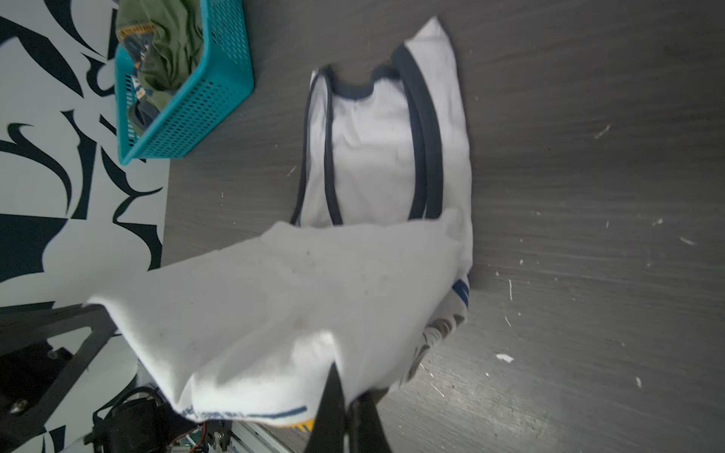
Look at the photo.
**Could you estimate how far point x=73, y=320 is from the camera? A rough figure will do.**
approximately 0.16 m

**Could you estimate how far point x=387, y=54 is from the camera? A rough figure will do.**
approximately 0.30 m

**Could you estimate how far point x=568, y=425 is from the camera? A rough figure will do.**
approximately 0.20 m

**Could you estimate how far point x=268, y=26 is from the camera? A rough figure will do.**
approximately 0.43 m

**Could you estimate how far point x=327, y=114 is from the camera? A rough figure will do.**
approximately 0.33 m

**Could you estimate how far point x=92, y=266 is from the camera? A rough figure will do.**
approximately 0.58 m

